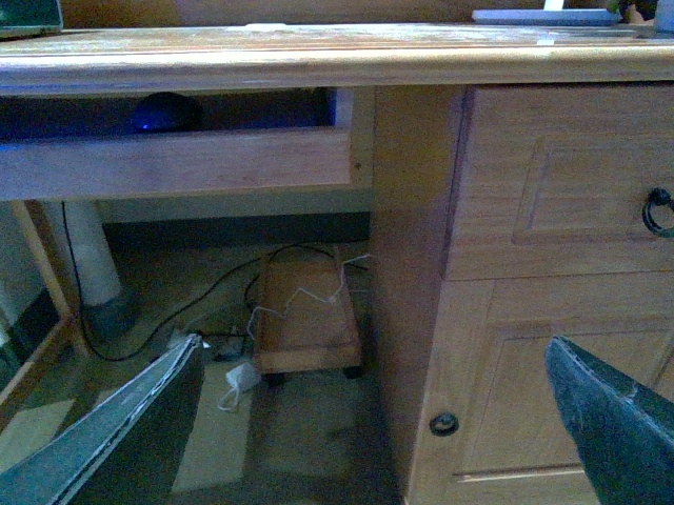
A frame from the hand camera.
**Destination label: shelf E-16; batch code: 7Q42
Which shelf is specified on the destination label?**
The destination label specifies shelf E-16.

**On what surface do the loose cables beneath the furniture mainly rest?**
The cables rest mainly on the floor beneath the desk.

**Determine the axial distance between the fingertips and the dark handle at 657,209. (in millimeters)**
309 millimeters

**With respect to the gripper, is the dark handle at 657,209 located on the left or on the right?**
Right

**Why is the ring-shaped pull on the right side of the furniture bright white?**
The ring-shaped pull is not bright white; it is dark in colour.

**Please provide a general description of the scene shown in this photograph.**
The photograph shows a wooden desk viewed from the front, with an open compartment beneath the tabletop on the left and a panelled cabinet section on the right. Black and white cables lie on the floor below the desk, near a low wooden platform. Two dark gripper fingers extend into view from the lower corners.

